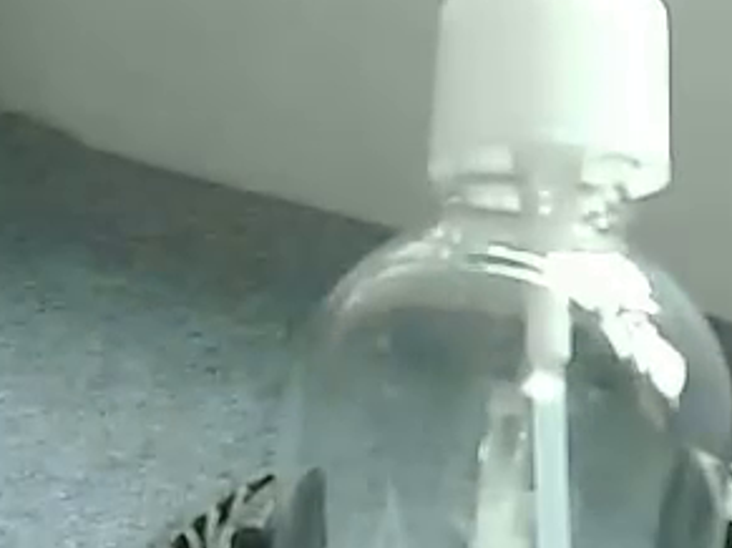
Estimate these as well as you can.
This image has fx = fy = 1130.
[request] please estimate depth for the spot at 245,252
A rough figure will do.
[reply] 59 cm
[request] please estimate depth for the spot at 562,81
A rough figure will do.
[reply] 10 cm
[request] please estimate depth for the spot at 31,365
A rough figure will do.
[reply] 50 cm
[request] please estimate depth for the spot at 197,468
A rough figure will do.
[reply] 43 cm
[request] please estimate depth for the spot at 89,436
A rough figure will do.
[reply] 46 cm
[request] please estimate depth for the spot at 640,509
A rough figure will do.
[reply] 10 cm
